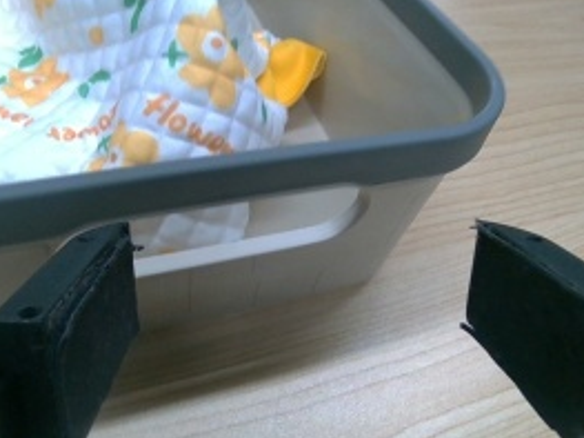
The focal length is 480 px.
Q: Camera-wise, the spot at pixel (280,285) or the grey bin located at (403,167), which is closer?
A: The grey bin located at (403,167) is nearer.
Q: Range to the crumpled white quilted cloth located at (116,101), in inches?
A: Estimated at 6.3 in.
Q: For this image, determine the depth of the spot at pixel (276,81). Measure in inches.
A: The camera is 9.6 in from the spot at pixel (276,81).
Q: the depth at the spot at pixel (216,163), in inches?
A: It's roughly 4.3 in from the lens.
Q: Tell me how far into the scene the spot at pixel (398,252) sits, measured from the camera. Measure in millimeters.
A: It's about 220 mm away.
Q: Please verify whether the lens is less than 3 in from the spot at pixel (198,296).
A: No.
